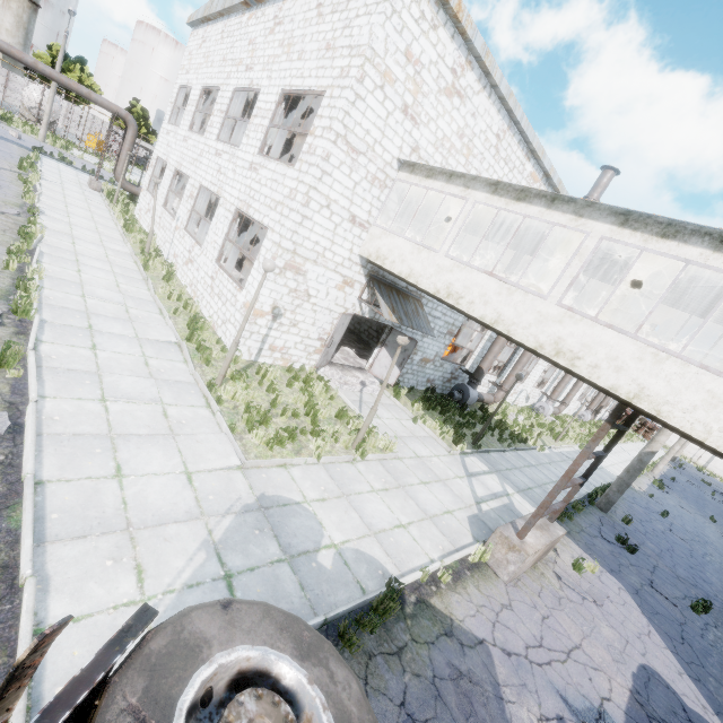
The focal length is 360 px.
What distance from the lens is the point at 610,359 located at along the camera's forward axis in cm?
669

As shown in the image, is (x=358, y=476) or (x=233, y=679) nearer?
(x=233, y=679)

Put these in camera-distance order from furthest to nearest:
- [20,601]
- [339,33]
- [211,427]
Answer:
[339,33], [211,427], [20,601]

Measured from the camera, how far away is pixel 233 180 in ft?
43.4

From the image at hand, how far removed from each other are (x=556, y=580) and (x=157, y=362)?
11048 millimetres

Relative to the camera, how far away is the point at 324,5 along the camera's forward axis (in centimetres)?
1065

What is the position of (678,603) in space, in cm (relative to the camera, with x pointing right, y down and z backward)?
(948, 725, -1082)

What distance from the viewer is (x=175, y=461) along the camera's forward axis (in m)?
6.28

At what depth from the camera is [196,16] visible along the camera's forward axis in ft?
62.7

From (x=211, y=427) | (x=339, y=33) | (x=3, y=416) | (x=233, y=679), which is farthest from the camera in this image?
(x=339, y=33)

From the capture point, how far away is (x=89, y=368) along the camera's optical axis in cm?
738

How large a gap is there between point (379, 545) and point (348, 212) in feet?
29.4

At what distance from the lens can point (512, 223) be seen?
11883 millimetres

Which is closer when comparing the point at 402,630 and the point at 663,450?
the point at 402,630

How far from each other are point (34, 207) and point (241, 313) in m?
10.4

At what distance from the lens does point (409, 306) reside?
44.8 feet

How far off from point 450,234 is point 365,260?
347 centimetres

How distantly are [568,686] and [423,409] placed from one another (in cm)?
1023

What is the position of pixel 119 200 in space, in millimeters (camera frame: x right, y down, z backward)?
(-15375, -10214, -22938)

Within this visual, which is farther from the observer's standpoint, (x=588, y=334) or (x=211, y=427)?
(x=211, y=427)

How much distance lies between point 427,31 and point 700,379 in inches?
410

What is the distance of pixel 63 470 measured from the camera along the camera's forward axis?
512cm

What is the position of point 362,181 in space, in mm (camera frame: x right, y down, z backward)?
(17, -5308, -10648)
